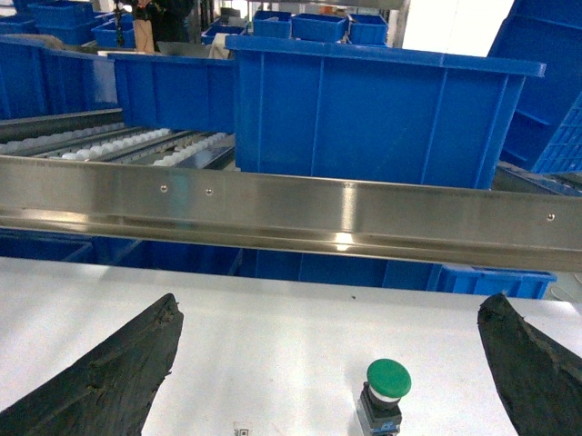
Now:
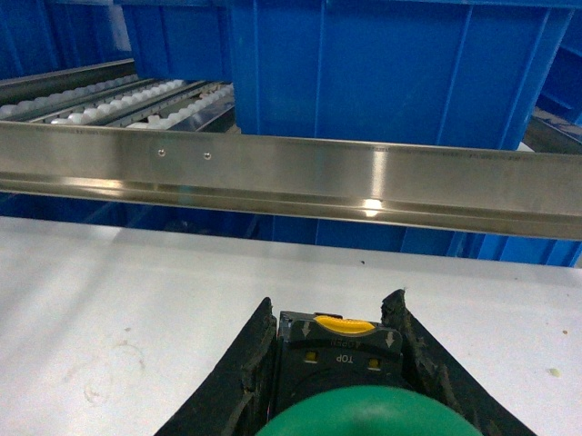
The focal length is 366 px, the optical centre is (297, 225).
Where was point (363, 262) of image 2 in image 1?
[354, 298]
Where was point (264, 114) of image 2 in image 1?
[264, 156]
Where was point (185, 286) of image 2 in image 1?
hidden
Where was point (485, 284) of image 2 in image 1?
[467, 317]
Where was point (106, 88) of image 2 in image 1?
[93, 134]
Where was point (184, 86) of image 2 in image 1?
[171, 134]
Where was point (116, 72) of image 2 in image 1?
[104, 119]
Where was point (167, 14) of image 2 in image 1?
[159, 69]
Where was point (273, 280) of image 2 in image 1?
[267, 315]
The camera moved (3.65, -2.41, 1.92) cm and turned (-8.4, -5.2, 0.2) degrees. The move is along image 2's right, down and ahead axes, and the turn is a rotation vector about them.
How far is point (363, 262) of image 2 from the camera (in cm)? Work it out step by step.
In image 1: (354, 298)
Lens distortion: small
Without the rotation = (354, 298) rotated by (8.4, 5.2, -0.2) degrees = (387, 244)
Parallax in x = 387 - 363 = 24 px
Pixels from centre = 387 - 297 = 90 px
Depth = (focal length · move right - pixels from centre · move ahead) / parallax = (366 · 3.65 - 90 · 1.92) / 24 = (1335.9 - 172.8) / 24 = 1163.1 / 24 = 48.5 cm
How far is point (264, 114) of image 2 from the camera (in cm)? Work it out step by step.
In image 1: (264, 156)
Lens distortion: small
Without the rotation = (264, 156) rotated by (8.4, 5.2, -0.2) degrees = (296, 99)
Parallax in x = 296 - 264 = 32 px
Pixels from centre = 296 - 297 = -1 px
Depth = (focal length · move right - pixels from centre · move ahead) / parallax = (366 · 3.65 - (-1) · 1.92) / 32 = (1335.9 - (-1.92)) / 32 = 1337.82 / 32 = 41.8 cm
